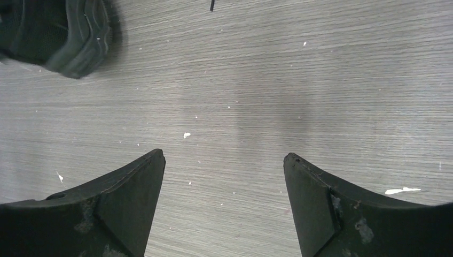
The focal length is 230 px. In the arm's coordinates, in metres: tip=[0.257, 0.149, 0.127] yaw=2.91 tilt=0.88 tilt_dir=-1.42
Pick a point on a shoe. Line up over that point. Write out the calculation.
Shoe: pixel (55, 31)
Where the gripper would land: (267, 136)
Error right in the image ≈ -0.248 m
Error up in the image ≈ 0.122 m
Image right, in the arm's axes = (cos(yaw), sin(yaw)) = (cos(2.91), sin(2.91)) = (-0.973, 0.230)
Image up, in the arm's axes = (-sin(yaw), cos(yaw)) = (-0.230, -0.973)
Move = error right × image right + error up × image up = -0.248 × (-0.973, 0.230) + 0.122 × (-0.230, -0.973) = (0.213, -0.176) m
Goal = tip + move = (0.257, 0.149) + (0.213, -0.176) = (0.470, -0.027) m
Length of the move = √(0.213² + (-0.176)²) = 0.276 m
Already lined up (within 0.02 m)? 0.276 ≥ 0.02, so no
